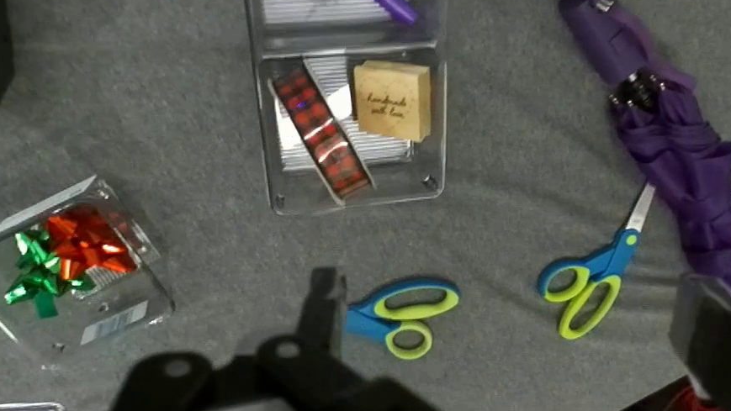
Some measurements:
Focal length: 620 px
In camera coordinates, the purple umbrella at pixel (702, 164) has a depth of 0.487 metres.
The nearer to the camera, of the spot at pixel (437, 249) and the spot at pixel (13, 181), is the spot at pixel (13, 181).
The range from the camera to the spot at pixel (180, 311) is 0.518 metres.
